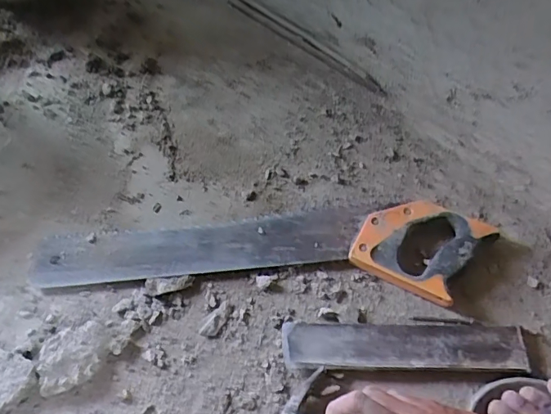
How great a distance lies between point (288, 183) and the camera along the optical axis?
60.5 cm

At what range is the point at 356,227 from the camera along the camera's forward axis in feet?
1.850

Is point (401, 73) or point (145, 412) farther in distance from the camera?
point (401, 73)

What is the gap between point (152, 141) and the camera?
25.17 inches

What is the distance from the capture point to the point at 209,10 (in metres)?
0.775

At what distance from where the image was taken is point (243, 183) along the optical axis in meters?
0.607

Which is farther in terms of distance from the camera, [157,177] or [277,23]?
[277,23]

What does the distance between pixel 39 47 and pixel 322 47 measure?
0.433m

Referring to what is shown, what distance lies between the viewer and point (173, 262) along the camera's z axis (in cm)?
54.8

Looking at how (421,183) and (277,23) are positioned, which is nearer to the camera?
(421,183)

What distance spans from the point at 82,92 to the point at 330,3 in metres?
0.377

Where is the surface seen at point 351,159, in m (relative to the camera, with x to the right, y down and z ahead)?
(0.099, -0.062, 0.621)

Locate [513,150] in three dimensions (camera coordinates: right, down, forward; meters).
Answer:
(0.288, -0.069, 0.572)

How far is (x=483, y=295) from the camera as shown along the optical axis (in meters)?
0.535

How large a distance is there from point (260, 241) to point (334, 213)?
3.85 inches

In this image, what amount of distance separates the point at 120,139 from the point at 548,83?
514 millimetres

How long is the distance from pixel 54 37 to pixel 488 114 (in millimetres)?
647

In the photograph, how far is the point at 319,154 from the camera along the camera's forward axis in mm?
627

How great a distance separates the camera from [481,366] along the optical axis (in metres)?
0.486

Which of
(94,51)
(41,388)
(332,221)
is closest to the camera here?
(41,388)

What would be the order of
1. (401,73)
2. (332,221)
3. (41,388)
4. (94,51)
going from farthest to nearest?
(94,51), (401,73), (332,221), (41,388)

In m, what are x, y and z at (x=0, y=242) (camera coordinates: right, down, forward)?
(-0.332, 0.043, 0.571)

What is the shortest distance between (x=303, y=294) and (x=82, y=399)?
254mm
